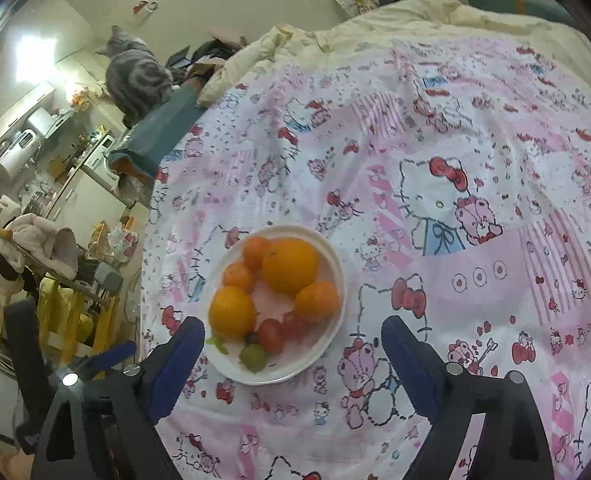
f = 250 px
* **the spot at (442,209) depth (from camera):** 228 millimetres
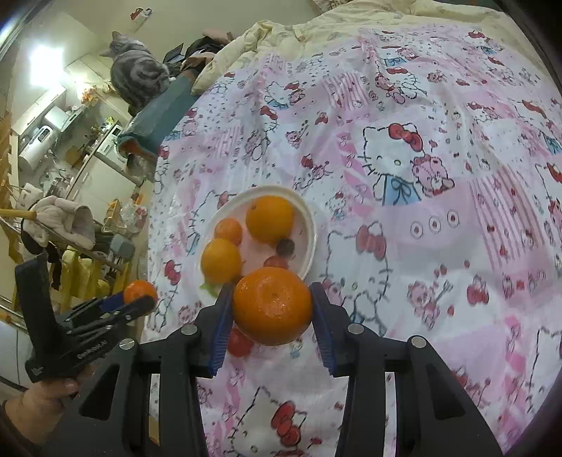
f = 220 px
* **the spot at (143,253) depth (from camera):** 1537 millimetres
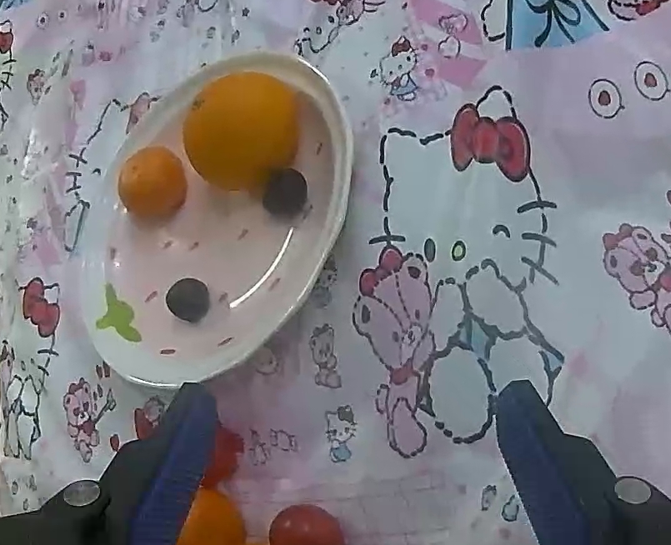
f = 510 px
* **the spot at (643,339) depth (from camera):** 154 millimetres
